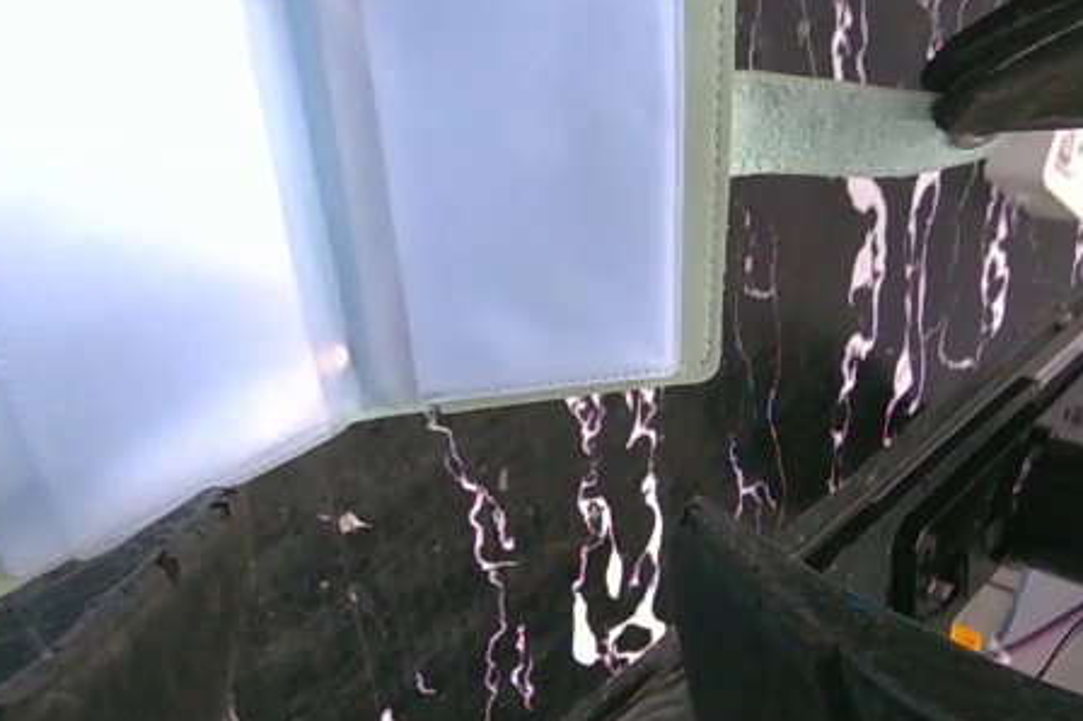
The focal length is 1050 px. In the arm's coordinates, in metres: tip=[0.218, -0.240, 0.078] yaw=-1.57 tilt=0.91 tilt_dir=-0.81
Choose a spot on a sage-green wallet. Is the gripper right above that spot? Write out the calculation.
Sage-green wallet: pixel (238, 136)
Where the gripper would land: (255, 423)
Error right in the image ~ 0.001 m
Error up in the image ~ 0.050 m
Image right, in the arm's axes = (cos(yaw), sin(yaw)) = (cos(-1.57), sin(-1.57)) = (0.001, -1.000)
Image up, in the arm's axes = (-sin(yaw), cos(yaw)) = (1.000, 0.001)
Move = error right * image right + error up * image up = 0.001 * (0.001, -1.000) + 0.050 * (1.000, 0.001) = (0.050, -0.001) m
Target = tip + move = (0.218, -0.240) + (0.050, -0.001) = (0.268, -0.241) m
Length of the move = sqrt(0.050**2 + (-0.001)**2) = 0.050 m
Lined up (within 0.02 m)? 0.050 >= 0.02, so no
